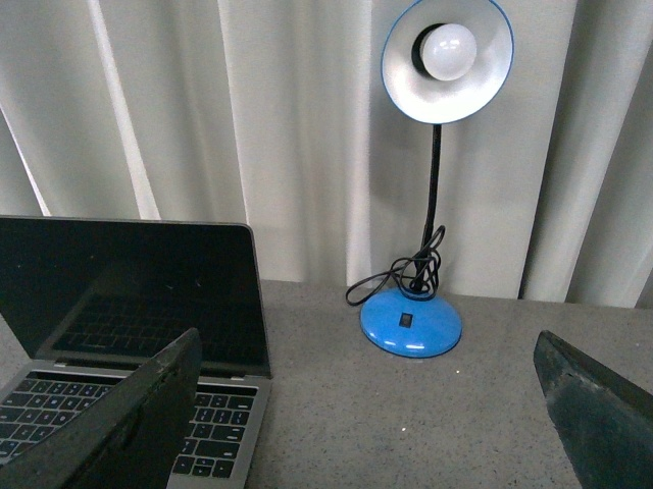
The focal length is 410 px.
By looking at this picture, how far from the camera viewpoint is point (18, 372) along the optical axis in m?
0.49

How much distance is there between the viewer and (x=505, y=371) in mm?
496

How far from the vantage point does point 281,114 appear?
0.54 meters

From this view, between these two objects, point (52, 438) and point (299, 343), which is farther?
point (299, 343)

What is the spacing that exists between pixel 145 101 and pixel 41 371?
367 mm

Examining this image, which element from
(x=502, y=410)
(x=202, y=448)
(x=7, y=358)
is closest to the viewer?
(x=202, y=448)

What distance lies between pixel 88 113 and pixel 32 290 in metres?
0.30

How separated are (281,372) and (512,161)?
1.299ft

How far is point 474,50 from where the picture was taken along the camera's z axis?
14.35 inches

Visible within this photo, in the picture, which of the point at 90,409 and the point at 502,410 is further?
the point at 502,410

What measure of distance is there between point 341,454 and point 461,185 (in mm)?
369

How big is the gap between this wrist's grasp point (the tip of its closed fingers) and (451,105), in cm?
35.6

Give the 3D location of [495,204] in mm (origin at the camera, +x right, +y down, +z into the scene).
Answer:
(230, -62, 554)

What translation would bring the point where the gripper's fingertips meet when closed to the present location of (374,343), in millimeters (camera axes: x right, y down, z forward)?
(56, 103, 439)

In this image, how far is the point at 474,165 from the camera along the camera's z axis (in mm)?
533

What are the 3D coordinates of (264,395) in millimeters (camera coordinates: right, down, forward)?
(-70, 164, 453)

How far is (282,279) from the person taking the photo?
67.7 cm

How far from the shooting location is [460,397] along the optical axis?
18.19 inches

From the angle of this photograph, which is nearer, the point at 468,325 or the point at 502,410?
the point at 502,410

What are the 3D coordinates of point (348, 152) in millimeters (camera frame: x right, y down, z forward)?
(29, -132, 549)

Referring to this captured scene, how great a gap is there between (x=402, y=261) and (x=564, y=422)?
1.866 feet

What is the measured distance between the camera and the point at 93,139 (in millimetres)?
619

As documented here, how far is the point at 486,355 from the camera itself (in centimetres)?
52.1

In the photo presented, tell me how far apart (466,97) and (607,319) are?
41.5 cm

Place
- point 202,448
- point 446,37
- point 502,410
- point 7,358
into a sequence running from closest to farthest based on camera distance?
point 446,37
point 202,448
point 502,410
point 7,358

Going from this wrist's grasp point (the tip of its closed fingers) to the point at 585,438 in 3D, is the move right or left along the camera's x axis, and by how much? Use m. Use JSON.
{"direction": "right", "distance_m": 0.045}

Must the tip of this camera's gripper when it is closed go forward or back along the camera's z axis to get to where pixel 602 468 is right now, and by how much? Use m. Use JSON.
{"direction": "back", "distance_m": 0.023}
